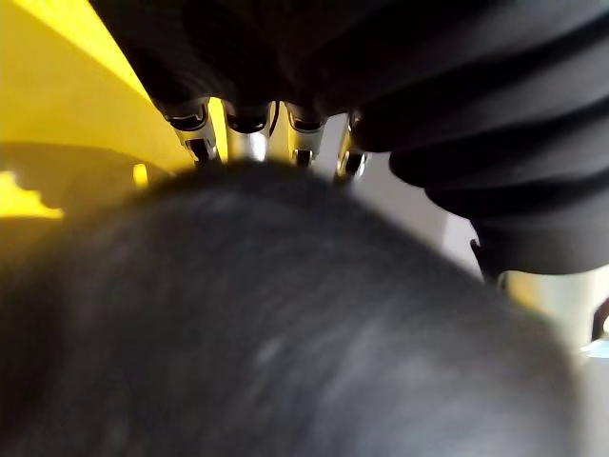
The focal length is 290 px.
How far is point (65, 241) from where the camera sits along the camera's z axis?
0.088 meters

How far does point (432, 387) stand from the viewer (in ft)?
0.164

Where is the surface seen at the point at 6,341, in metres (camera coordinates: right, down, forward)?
(-0.104, 0.036, 0.097)

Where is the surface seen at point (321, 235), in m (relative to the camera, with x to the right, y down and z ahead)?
(0.003, 0.000, 0.081)

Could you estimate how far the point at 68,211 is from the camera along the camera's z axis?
0.100 metres

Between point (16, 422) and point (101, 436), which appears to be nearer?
point (101, 436)

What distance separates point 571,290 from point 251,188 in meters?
0.094

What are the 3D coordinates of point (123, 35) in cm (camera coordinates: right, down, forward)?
(-4.4, -4.7, 6.6)

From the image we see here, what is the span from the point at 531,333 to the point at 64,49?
0.160 m

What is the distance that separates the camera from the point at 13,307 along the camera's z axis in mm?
96

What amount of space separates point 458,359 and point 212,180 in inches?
3.18

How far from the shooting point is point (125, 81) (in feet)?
0.388

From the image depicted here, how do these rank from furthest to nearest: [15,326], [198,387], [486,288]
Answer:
[15,326] > [486,288] > [198,387]

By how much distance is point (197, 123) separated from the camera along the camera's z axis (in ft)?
0.354

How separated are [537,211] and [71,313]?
142 millimetres

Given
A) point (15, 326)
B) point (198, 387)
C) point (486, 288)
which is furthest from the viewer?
point (15, 326)

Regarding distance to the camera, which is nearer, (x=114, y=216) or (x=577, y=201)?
(x=577, y=201)

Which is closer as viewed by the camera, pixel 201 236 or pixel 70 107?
pixel 201 236

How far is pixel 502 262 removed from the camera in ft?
0.303

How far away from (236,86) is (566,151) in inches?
3.05

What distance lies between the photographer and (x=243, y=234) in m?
0.069

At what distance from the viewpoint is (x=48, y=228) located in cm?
9.6

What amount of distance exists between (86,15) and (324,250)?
12.5 cm
